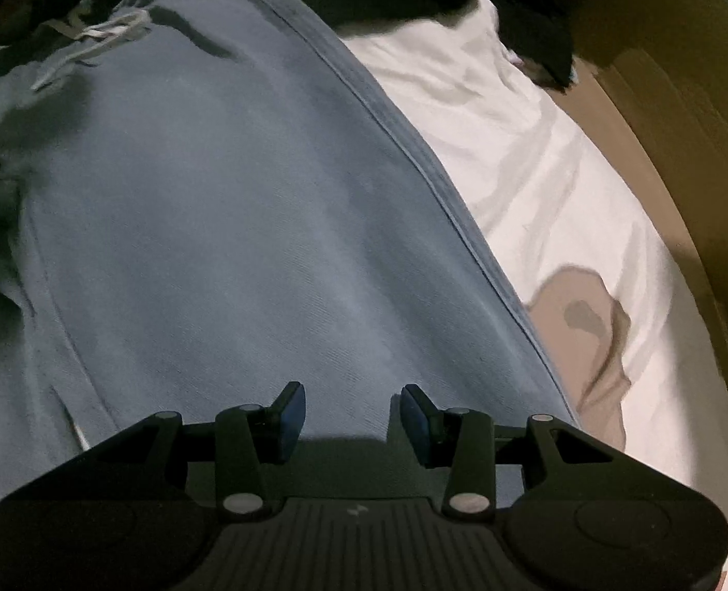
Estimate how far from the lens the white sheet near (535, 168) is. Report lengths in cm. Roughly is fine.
24 cm
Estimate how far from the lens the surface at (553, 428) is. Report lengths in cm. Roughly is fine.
8 cm
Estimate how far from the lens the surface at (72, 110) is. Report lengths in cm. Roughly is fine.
21 cm
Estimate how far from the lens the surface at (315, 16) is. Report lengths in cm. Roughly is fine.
23 cm
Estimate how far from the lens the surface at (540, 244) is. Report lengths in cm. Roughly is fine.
22 cm
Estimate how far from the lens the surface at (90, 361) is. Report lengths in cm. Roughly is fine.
16 cm
